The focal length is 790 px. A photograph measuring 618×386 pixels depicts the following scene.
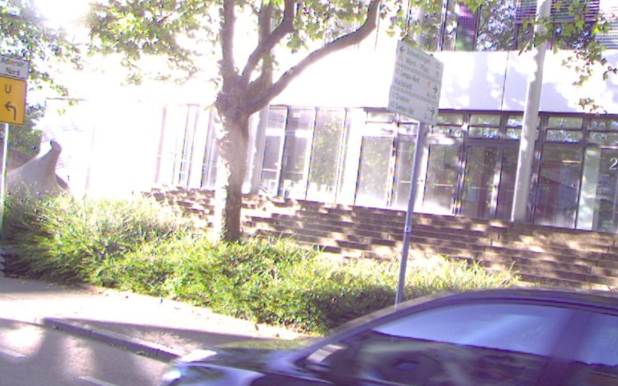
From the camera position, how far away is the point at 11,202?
14.8m

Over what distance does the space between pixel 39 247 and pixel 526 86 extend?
14401mm

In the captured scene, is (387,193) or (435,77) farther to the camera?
(387,193)

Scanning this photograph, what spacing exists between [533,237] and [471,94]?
7277 millimetres

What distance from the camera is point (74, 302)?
38.0ft

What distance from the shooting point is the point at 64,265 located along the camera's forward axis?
13.0m

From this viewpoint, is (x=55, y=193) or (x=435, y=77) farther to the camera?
(x=55, y=193)

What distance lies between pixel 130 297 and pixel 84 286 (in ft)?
3.44

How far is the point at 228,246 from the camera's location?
12.0 meters

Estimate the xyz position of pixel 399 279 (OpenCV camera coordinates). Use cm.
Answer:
(123, 112, 1052)

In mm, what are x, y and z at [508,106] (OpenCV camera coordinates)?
(5836, -2413, 22579)

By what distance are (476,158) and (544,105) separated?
34.5 ft

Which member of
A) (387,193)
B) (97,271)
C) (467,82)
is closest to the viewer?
(97,271)

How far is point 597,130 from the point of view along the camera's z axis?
70.2ft

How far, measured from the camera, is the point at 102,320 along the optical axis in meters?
10.4

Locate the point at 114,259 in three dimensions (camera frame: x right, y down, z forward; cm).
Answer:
(-301, 102, 1276)

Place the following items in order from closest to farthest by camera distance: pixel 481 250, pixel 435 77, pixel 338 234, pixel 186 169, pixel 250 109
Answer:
pixel 435 77 < pixel 250 109 < pixel 481 250 < pixel 338 234 < pixel 186 169

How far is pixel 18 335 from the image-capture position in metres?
9.20

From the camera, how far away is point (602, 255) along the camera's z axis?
50.9ft

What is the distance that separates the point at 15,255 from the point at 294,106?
15.4m

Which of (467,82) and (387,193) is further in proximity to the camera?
(387,193)

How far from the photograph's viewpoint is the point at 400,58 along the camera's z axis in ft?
28.6

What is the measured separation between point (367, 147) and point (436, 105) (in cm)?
1697
